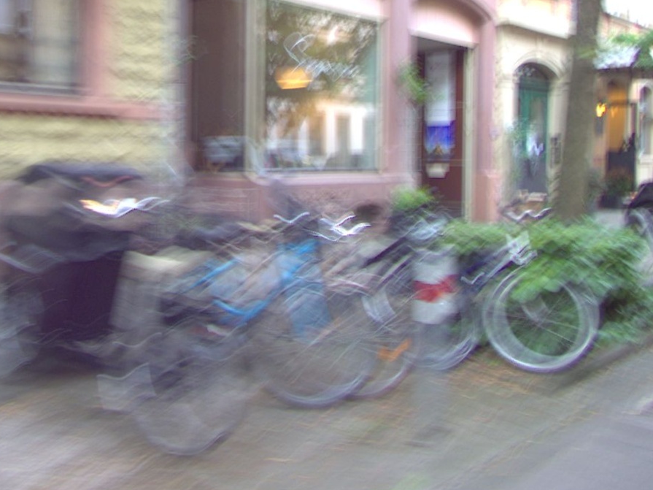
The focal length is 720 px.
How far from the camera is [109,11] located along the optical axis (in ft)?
23.5

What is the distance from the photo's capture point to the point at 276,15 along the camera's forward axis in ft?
43.6

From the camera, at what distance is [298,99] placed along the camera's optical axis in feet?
43.0

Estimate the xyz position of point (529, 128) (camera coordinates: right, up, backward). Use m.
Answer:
(4.26, 2.47, -16.78)

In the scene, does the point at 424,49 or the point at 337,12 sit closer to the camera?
the point at 337,12

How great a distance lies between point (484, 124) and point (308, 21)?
3.90 meters

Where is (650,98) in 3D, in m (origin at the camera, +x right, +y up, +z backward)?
(8.60, 3.91, -21.75)

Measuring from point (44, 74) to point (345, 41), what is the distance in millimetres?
6344

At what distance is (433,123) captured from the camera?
15.0m

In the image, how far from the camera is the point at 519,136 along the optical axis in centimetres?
1727

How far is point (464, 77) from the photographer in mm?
14520

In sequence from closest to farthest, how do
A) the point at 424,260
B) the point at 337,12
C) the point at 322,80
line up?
the point at 424,260
the point at 337,12
the point at 322,80

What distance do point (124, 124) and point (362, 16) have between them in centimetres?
539

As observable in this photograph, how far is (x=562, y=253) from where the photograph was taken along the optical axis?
18.4 feet

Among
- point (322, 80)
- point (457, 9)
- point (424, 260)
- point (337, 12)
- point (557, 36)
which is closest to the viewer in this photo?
point (424, 260)

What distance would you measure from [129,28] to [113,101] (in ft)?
2.66

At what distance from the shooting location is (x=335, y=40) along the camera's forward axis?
12521 millimetres

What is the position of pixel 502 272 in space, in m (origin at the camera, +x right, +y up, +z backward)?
(1.26, -0.17, -5.84)

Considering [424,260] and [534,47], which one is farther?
[534,47]

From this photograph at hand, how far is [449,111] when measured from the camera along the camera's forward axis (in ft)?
48.4

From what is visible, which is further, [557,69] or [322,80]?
[557,69]

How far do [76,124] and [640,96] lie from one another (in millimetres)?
17233

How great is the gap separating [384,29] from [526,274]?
6.99m
